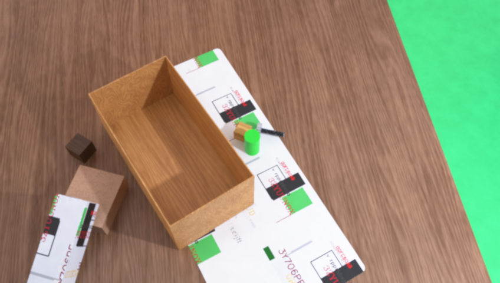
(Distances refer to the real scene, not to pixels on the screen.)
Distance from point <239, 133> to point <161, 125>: 0.14 m
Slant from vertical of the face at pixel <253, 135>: 90°
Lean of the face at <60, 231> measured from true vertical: 71°
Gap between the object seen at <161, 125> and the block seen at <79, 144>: 0.03 m
